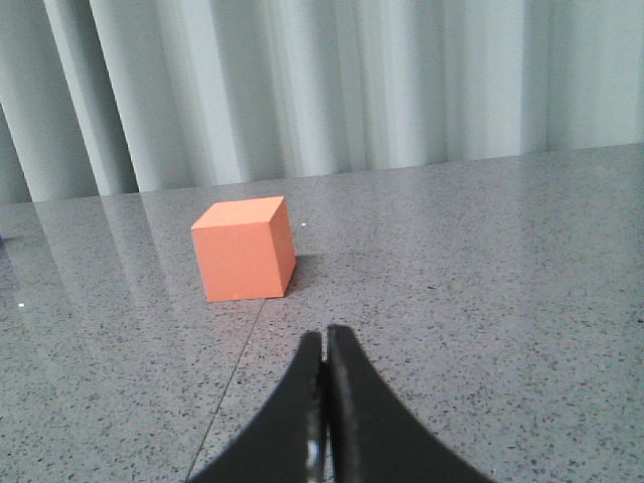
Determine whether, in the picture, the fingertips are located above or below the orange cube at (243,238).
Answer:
below
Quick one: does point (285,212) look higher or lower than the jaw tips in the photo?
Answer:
higher
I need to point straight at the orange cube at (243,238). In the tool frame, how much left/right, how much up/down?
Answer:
left by 6.0 cm and down by 6.2 cm
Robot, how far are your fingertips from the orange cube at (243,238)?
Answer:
roughly 25.2 cm
